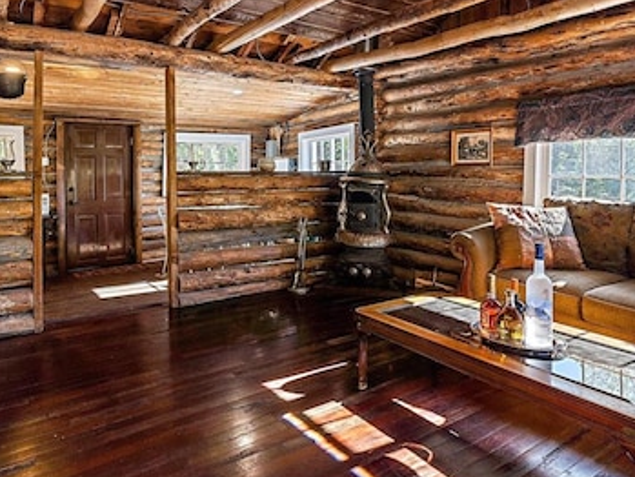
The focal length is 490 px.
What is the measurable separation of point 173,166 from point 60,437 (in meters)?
3.01

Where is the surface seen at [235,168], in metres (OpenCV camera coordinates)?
(-1.53, -1.33, 9.10)

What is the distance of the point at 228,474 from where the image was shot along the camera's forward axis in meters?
2.30

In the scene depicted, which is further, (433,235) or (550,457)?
(433,235)

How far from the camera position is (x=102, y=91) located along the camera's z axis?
6344 mm

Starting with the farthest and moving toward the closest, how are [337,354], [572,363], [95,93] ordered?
[95,93]
[337,354]
[572,363]

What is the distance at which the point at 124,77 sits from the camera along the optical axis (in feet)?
19.2

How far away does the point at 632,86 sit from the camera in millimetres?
3779

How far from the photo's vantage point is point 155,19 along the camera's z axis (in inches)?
180

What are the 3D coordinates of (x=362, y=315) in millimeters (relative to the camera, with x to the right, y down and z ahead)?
(276, 459, 3058)

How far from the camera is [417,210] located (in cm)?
580

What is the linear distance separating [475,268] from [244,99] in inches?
189

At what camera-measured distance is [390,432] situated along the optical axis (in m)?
2.65

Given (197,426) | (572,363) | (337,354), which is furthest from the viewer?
(337,354)

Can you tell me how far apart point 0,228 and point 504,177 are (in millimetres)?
4634

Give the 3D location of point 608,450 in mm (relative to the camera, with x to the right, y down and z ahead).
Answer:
(1409, 1015, 2485)

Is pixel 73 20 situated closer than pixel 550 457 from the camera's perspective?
No

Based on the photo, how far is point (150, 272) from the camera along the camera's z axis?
7.17 meters

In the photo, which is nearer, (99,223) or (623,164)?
(623,164)

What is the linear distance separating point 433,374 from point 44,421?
2.32m

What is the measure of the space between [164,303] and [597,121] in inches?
175

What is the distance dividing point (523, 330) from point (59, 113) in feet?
22.5

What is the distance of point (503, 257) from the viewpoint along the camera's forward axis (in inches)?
156
